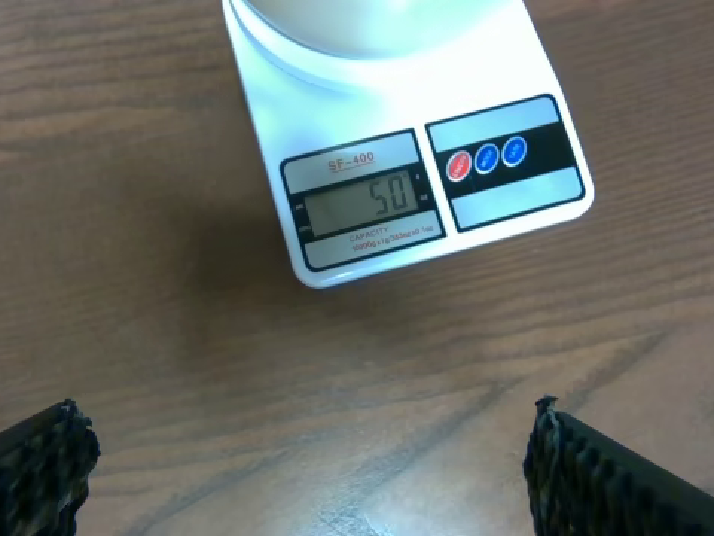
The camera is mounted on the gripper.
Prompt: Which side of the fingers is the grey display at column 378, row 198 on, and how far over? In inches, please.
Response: The lateral shift required before the jaws line up with the grey display at column 378, row 198 is 1.2 in to the right.

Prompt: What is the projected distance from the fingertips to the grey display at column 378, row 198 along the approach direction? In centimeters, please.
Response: The axial distance from the jaws to the grey display at column 378, row 198 is 14.8 cm.

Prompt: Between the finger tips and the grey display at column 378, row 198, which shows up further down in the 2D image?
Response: In the 2D image, the finger tips appear further down.

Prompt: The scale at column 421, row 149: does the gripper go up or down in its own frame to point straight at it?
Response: For pointing at the scale at column 421, row 149, the required vertical shift in the end effector's frame is up.

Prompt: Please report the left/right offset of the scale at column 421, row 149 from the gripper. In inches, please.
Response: The side offset from the fingertips to the scale at column 421, row 149 works out to 2.0 in to the right.

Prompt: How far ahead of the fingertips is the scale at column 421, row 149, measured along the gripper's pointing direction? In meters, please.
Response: In the pointing direction, the distance still to close between the jaws and the scale at column 421, row 149 is 0.162 m.

